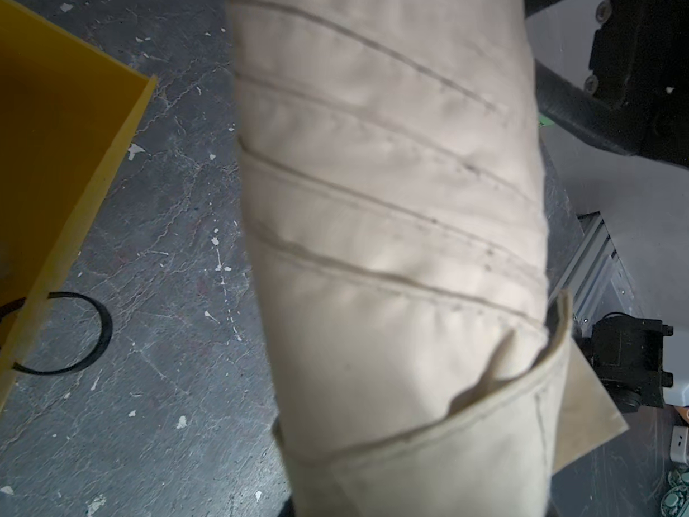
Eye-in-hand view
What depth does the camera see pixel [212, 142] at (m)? about 0.305 metres
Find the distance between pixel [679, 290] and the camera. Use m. about 0.569 metres
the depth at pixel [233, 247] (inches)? about 11.8 inches
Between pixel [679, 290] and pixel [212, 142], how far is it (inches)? about 29.7 inches
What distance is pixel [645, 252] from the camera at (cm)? about 58.1 centimetres
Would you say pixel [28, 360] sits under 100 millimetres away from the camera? no
